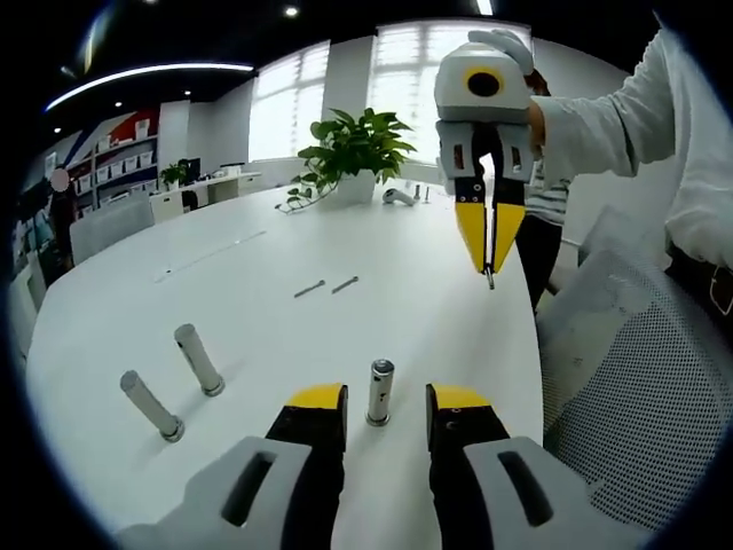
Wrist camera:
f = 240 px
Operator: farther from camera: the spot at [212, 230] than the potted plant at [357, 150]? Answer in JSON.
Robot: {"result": false}
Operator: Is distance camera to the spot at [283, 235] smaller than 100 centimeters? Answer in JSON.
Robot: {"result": true}
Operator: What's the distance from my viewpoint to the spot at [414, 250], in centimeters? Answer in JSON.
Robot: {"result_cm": 48}
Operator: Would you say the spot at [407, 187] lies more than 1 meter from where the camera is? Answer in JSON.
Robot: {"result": true}
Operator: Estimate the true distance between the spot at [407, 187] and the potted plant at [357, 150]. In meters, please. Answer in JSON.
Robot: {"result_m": 0.71}
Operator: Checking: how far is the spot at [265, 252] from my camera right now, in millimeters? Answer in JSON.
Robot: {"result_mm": 425}
